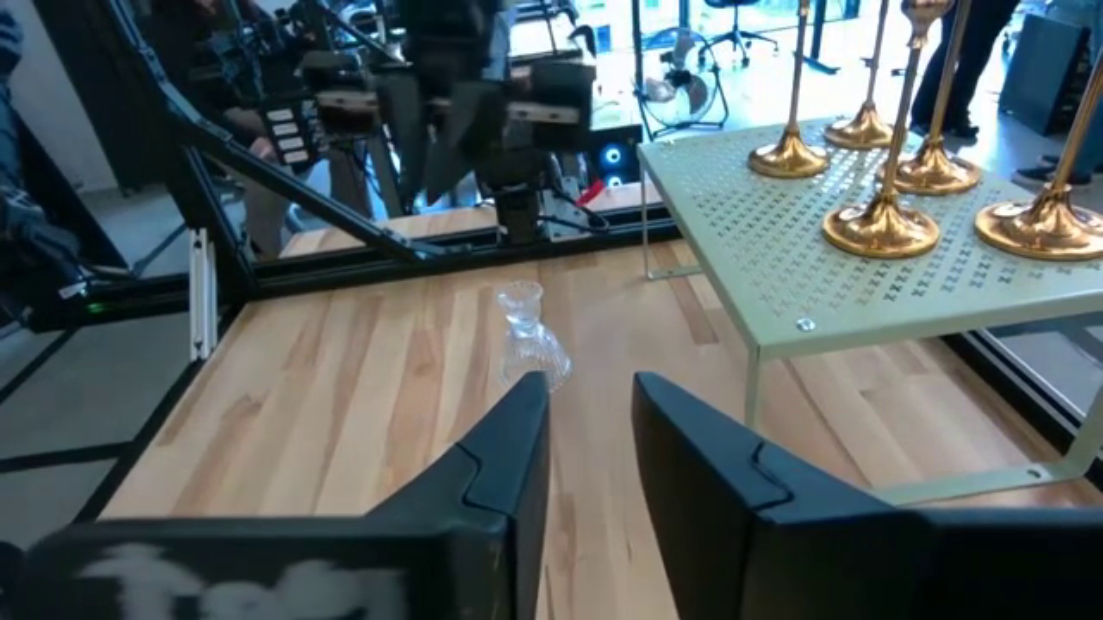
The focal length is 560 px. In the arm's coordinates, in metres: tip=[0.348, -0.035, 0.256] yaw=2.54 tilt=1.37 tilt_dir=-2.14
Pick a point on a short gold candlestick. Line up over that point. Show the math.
Short gold candlestick: pixel (933, 174)
Where the gripper would land: below the picture
Gap right in the picture ≈ 0.250 m
Gap up in the picture ≈ 0.302 m
Picture right, in the arm's axes = (cos(yaw), sin(yaw)) = (cos(2.54), sin(2.54)) = (-0.824, 0.566)
Picture up, in the arm's axes = (-sin(yaw), cos(yaw)) = (-0.566, -0.824)
Move = gap right × picture right + gap up × picture up = 0.250 × (-0.824, 0.566) + 0.302 × (-0.566, -0.824) = (-0.377, -0.107) m
Target = tip + move = (0.348, -0.035) + (-0.377, -0.107) = (-0.029, -0.142) m
Length of the move = √((-0.377)² + (-0.107)²) = 0.392 m
Already lined up (within 0.02 m)? 0.392 ≥ 0.02, so no
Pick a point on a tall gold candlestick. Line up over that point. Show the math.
Tall gold candlestick: pixel (1043, 229)
Where the gripper would land: below the picture
Gap right in the picture ≈ 0.259 m
Gap up in the picture ≈ 0.211 m
Picture right, in the arm's axes = (cos(yaw), sin(yaw)) = (cos(2.54), sin(2.54)) = (-0.824, 0.566)
Picture up, in the arm's axes = (-sin(yaw), cos(yaw)) = (-0.566, -0.824)
Move = gap right × picture right + gap up × picture up = 0.259 × (-0.824, 0.566) + 0.211 × (-0.566, -0.824) = (-0.333, -0.027) m
Target = tip + move = (0.348, -0.035) + (-0.333, -0.027) = (0.015, -0.062) m
Length of the move = √((-0.333)² + (-0.027)²) = 0.334 m
Already lined up (within 0.02 m)? 0.334 ≥ 0.02, so no
